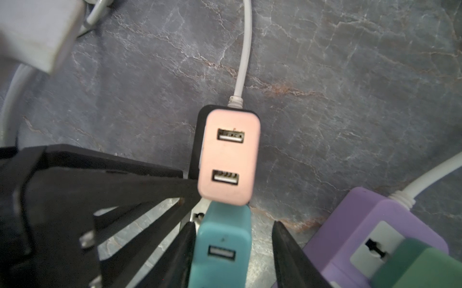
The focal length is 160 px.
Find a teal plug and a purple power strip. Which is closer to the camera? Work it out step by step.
Teal plug: at (223, 239), depth ≈ 7.3 cm
Purple power strip: at (364, 208), depth ≈ 11.2 cm
Depths: 7.3 < 11.2
Closer: teal plug
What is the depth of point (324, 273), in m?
0.11
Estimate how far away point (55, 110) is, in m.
0.18
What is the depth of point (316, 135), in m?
0.14
